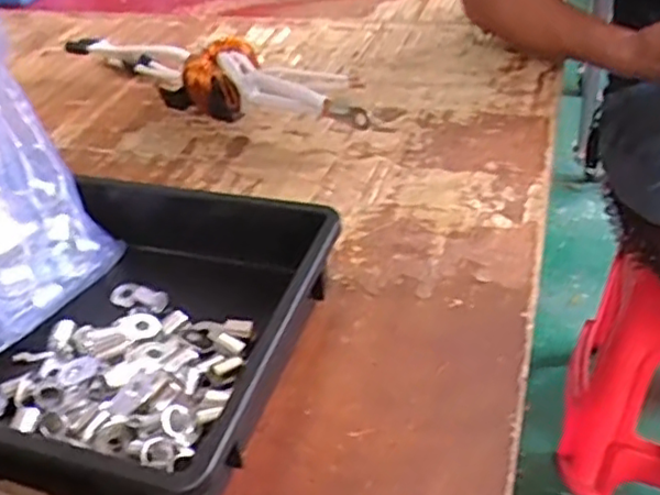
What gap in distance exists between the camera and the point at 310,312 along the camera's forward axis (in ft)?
1.721

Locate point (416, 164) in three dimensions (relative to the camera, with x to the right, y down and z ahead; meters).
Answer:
(0.086, -0.083, 0.687)

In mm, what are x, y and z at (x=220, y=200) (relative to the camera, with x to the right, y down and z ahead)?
(-87, -37, 550)

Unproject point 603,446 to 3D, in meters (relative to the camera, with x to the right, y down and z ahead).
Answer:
(0.433, 0.315, 1.094)

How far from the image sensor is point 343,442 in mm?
430

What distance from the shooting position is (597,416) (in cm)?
109.6

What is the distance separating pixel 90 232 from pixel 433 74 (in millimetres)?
490

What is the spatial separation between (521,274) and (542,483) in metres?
0.762

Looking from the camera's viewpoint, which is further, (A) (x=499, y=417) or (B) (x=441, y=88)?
(B) (x=441, y=88)

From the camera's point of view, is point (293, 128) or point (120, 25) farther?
point (120, 25)

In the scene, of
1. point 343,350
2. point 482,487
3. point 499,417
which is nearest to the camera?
point 482,487

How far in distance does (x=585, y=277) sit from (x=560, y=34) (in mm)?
927

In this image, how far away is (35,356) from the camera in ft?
1.669

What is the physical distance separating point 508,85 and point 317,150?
257 millimetres

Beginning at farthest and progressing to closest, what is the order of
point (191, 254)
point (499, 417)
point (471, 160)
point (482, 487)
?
point (471, 160), point (191, 254), point (499, 417), point (482, 487)

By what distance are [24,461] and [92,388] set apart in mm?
70

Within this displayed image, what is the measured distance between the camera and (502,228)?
0.583 metres

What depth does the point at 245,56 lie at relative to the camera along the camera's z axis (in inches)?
30.77

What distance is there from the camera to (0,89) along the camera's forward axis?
511mm

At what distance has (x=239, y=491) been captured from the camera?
41.0 centimetres

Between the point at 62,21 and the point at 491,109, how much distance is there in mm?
743

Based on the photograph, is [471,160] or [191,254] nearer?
[191,254]

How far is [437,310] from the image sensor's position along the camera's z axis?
513 millimetres
